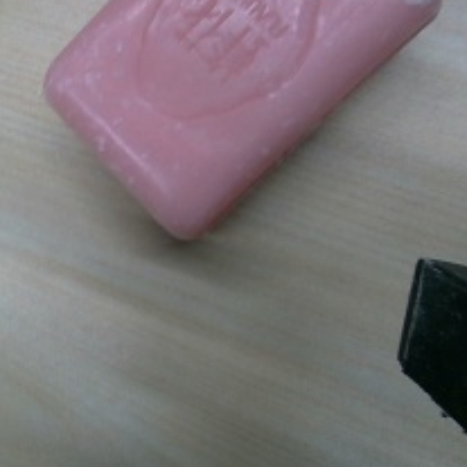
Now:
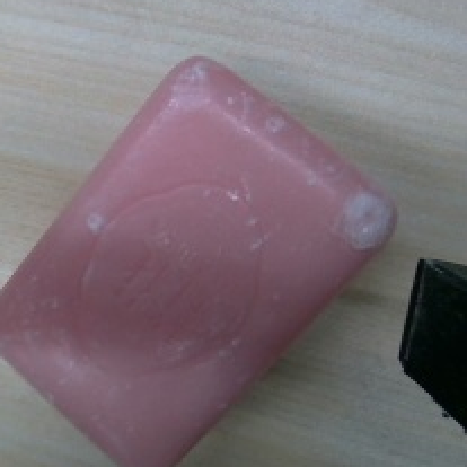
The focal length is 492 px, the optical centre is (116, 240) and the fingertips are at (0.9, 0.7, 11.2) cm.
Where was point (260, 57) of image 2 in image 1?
out of view
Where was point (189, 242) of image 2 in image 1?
out of view
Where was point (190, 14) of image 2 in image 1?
out of view
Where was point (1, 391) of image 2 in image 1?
[36, 191]
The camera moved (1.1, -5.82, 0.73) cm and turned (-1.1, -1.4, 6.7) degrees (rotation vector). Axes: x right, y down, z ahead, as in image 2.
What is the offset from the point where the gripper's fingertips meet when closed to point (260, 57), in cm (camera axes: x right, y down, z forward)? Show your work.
Match in image 1: out of view, so can't triangulate
Depth by eye ~ 11.8 cm
Right of the camera = (x - centre x) * depth / focal length = (260 - 116) * 11.8 / 492 = 3.5 cm
Down from the camera = (y - centre y) * depth / focal length = (57 - 240) * 11.8 / 492 = -4.4 cm
From the fingertips = (right, down, depth) - fingertips = (3.5, -4.4, 11.8) - (0.9, 0.7, 11.2) = (2.6, -5.1, 0.6) cm
Is that point where the fingertips would close? no
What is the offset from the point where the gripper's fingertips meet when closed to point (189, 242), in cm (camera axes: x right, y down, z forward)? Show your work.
Match in image 1: out of view, so can't triangulate
Depth by eye ~ 9.6 cm
Right of the camera = (x - centre x) * depth / focal length = (189 - 116) * 9.6 / 492 = 1.4 cm
Down from the camera = (y - centre y) * depth / focal length = (242 - 240) * 9.6 / 492 = 0.0 cm
From the fingertips = (right, down, depth) - fingertips = (1.4, 0.0, 9.6) - (0.9, 0.7, 11.2) = (0.5, -0.7, -1.6) cm
Is that point where the fingertips would close? maybe
